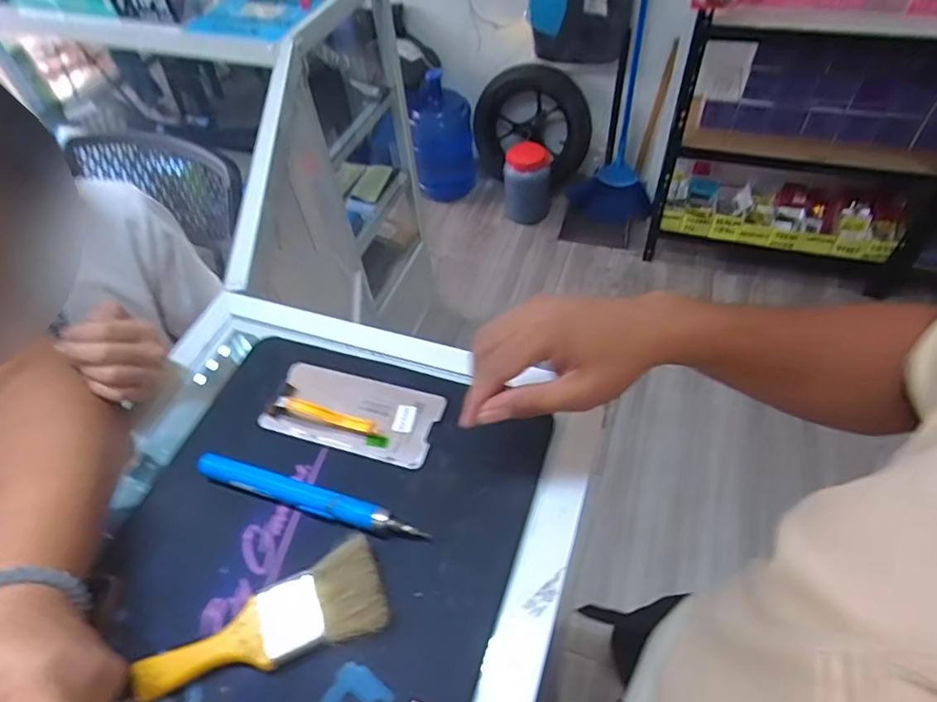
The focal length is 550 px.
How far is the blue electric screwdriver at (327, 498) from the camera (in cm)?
42.8
